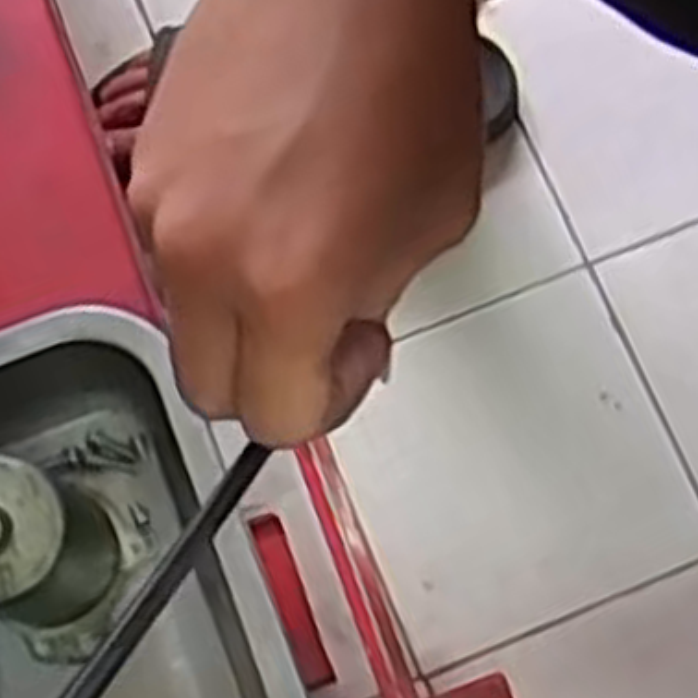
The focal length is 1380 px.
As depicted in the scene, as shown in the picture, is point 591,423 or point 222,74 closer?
point 222,74

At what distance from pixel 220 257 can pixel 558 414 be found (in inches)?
21.98

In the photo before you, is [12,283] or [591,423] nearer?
[12,283]

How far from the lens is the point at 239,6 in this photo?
1.083 feet

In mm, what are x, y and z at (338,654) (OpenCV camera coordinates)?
(-6, 183, 818)

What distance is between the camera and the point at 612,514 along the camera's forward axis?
83.1cm

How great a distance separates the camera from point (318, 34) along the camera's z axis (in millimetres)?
320

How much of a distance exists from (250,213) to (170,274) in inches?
1.15

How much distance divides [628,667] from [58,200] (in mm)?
449

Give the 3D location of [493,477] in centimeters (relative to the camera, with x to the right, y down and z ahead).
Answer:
(8.9, 7.9, 84.2)

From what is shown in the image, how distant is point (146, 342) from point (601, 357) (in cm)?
43.8

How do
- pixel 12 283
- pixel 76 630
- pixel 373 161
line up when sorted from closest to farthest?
pixel 373 161 → pixel 76 630 → pixel 12 283

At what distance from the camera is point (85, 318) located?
0.49m

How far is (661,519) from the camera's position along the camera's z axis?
825 mm

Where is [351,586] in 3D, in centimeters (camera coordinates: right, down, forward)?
(0.1, 12.0, 69.1)

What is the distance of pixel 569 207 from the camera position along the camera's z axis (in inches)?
34.95

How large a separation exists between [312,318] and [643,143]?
0.63m

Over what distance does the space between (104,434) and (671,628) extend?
0.43 m

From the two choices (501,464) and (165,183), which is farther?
(501,464)

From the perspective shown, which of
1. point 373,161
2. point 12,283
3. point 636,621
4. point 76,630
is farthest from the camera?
point 636,621

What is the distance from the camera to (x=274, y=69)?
322 millimetres

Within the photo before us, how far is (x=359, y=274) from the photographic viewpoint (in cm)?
32.5

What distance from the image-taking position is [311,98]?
0.32m
